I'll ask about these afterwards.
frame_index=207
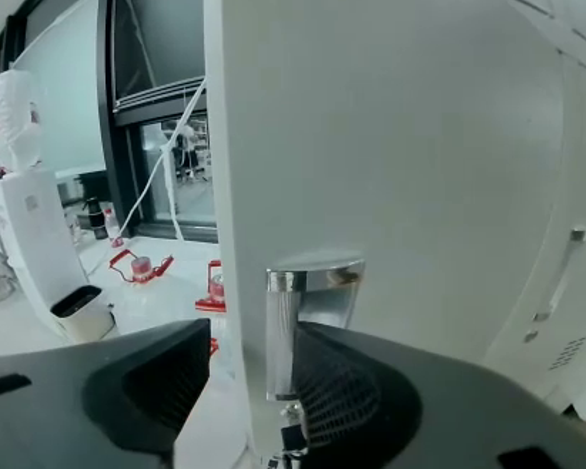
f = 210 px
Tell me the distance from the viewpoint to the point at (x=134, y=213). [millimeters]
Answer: about 1045 mm
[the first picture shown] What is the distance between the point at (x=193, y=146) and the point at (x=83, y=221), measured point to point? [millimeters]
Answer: about 880 mm
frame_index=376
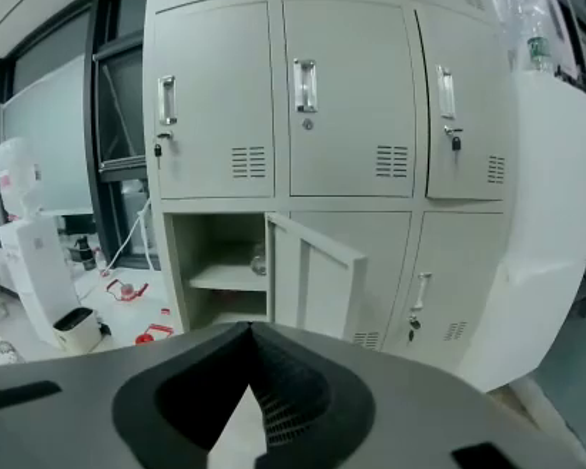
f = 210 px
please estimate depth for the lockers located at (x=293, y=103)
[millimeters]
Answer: about 375 mm
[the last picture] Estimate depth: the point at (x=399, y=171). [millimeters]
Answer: about 422 mm
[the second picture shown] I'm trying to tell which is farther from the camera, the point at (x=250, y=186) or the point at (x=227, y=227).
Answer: the point at (x=227, y=227)
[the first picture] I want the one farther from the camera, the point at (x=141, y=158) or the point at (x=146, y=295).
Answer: the point at (x=141, y=158)
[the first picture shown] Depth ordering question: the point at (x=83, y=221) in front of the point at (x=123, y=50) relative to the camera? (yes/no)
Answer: no
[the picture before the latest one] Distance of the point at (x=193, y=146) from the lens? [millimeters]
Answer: about 1008 mm
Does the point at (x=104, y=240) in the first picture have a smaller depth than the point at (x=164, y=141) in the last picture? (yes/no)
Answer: no
